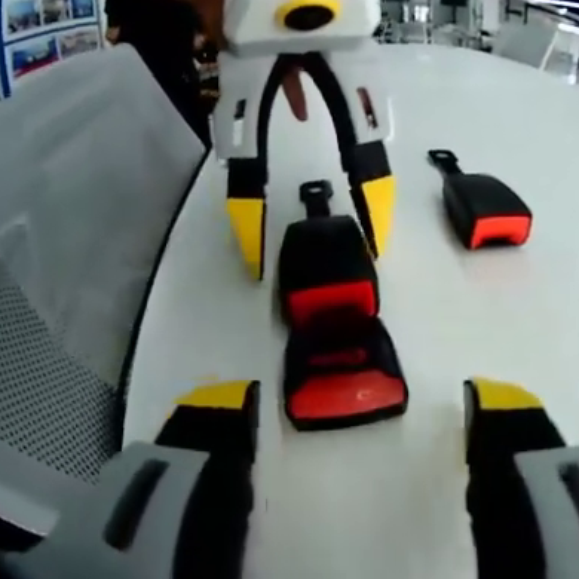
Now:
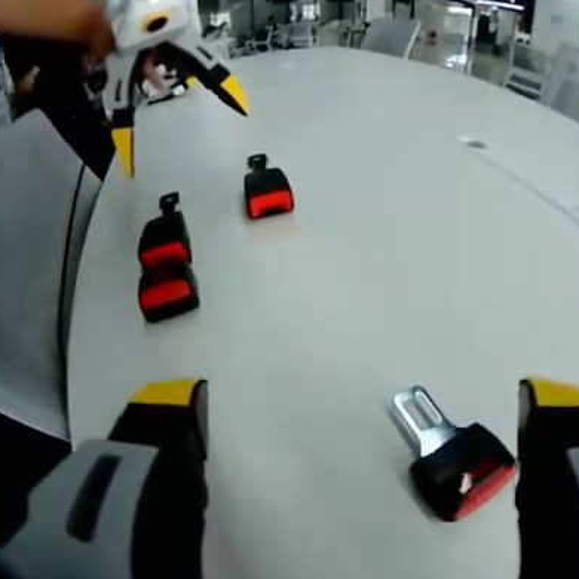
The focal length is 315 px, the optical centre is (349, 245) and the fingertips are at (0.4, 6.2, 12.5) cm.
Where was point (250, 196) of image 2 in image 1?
[469, 213]
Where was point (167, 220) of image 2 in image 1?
[327, 228]
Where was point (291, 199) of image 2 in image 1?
[527, 228]
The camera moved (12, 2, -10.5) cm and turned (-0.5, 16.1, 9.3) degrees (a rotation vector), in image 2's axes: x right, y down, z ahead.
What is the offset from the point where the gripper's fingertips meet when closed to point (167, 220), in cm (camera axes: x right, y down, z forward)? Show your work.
Same point in image 1: (327, 228)
Lens distortion: too large to triangulate
Depth by eye ≈ 27.5 cm
Right of the camera ≈ -18.2 cm
Down from the camera ≈ -2.5 cm
From the fingertips = (right, down, depth) - fingertips = (-18.2, -2.5, 27.5) - (0.4, 6.2, 12.5) = (-18.6, -8.7, 15.0) cm
Between the fingers? no
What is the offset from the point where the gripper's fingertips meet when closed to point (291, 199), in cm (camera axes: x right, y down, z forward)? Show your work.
Same point in image 1: (527, 228)
Lens distortion: too large to triangulate
Depth by eye ≈ 31.8 cm
Right of the camera ≈ -5.9 cm
Down from the camera ≈ -4.8 cm
From the fingertips = (right, down, depth) - fingertips = (-5.9, -4.8, 31.8) - (0.4, 6.2, 12.5) = (-6.3, -11.0, 19.3) cm
Between the fingers? no
